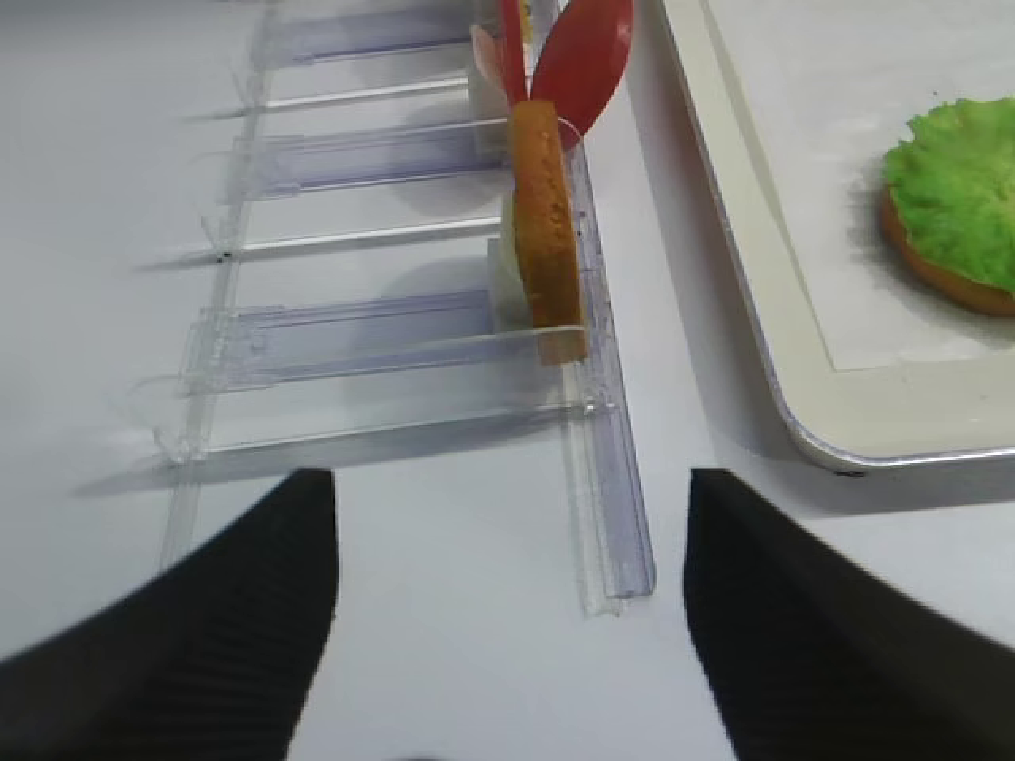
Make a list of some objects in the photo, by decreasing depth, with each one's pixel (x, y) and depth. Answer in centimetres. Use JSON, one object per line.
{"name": "green toy lettuce", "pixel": [950, 186], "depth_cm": 33.4}
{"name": "brown toy patty", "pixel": [976, 297], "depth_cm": 31.3}
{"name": "beige tray", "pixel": [953, 411], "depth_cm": 29.9}

